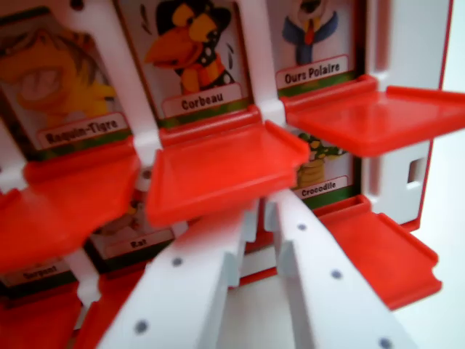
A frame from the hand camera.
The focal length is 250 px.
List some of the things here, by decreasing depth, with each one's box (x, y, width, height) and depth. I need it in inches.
cartoon animal card: [289, 127, 71, 82], 3.4 in
cartoon animal card: [84, 190, 90, 83], 3.1 in
cartoon animal card: [0, 258, 76, 40], 3.1 in
cartoon animal card: [267, 0, 90, 97], 2.6 in
cartoon animal card: [115, 0, 137, 127], 2.4 in
cartoon animal card: [0, 8, 131, 153], 2.3 in

